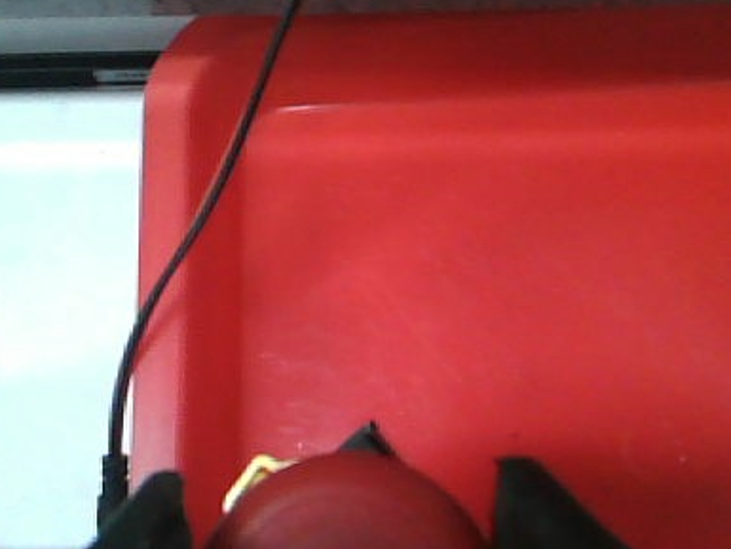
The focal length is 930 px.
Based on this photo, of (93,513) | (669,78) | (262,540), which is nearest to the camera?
(262,540)

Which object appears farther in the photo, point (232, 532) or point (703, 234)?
point (703, 234)

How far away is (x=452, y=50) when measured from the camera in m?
0.270

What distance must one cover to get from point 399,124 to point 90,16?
96 mm

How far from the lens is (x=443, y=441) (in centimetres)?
25.9

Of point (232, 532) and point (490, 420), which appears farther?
point (490, 420)

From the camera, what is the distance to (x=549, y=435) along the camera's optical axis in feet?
0.851

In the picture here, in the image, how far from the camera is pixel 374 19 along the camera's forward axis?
258 mm

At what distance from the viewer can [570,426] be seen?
26.0cm

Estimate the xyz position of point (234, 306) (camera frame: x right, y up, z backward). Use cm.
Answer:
(-3.8, -0.9, -26.7)

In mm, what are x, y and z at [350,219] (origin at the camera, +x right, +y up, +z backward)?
(-5, 16, -279)

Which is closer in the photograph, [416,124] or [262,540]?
[262,540]

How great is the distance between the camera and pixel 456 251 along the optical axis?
0.902 feet

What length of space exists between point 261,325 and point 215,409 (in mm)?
31

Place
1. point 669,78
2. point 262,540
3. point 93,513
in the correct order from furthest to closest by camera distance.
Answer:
point 669,78, point 93,513, point 262,540

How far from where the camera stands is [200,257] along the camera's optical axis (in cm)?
25.4

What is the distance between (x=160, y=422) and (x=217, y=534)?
5.56 inches

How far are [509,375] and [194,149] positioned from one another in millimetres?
108

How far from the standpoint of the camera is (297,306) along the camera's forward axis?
0.889 ft

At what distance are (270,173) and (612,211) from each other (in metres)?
0.102

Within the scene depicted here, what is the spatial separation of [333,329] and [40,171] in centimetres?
10.6

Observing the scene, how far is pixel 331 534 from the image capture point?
0.316ft

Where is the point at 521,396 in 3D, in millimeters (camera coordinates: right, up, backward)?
(43, -34, -263)
